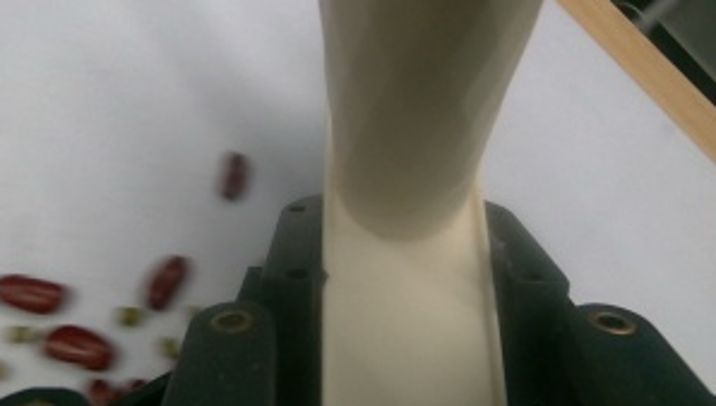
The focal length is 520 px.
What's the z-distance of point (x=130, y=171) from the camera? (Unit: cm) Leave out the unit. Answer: 14.6
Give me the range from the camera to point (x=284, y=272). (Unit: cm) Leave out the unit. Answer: 8.2
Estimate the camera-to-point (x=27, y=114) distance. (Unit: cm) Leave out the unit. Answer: 14.2
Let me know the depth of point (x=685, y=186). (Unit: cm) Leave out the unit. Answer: 25.6
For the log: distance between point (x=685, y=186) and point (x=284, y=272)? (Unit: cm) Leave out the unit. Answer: 24.5
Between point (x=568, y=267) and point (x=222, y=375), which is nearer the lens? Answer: point (x=222, y=375)
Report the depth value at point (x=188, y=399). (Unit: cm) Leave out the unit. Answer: 5.7
